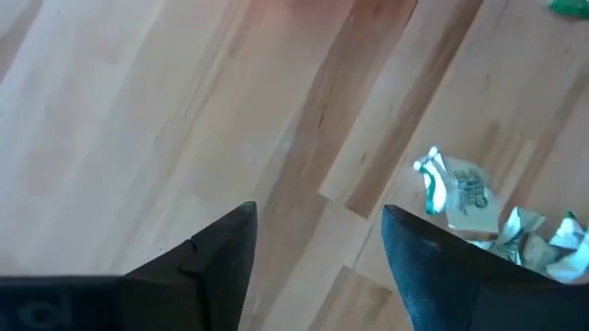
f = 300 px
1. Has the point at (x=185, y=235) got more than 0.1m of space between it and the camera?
Yes.
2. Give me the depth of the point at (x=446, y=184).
It's about 0.209m away.
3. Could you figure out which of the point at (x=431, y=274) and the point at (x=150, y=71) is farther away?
The more distant is the point at (x=150, y=71).
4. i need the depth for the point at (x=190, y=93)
Looks like 0.234m.
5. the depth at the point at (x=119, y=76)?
Somewhere near 0.236m.
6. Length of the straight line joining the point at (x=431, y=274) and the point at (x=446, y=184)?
Around 0.152m, point to point.
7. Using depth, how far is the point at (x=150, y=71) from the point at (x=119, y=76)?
I'd say 0.026m.
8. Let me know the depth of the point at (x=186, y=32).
Around 0.235m.
